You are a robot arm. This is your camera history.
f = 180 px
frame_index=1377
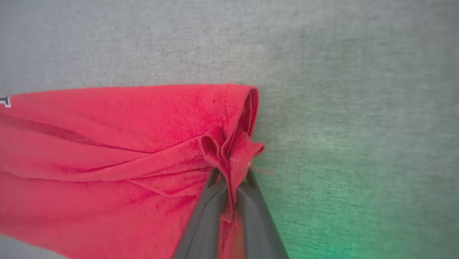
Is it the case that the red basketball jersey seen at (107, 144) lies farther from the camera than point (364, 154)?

Yep.

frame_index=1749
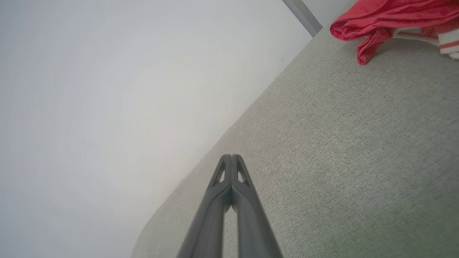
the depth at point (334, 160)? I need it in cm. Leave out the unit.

17.7

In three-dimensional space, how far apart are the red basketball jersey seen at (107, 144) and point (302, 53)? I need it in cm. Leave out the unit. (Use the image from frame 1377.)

13.8

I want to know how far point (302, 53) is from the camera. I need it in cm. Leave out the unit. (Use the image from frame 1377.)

9.9

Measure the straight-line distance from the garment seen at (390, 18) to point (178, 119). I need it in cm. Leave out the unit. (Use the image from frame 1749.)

42.9

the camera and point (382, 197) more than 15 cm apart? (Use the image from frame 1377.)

Nope.

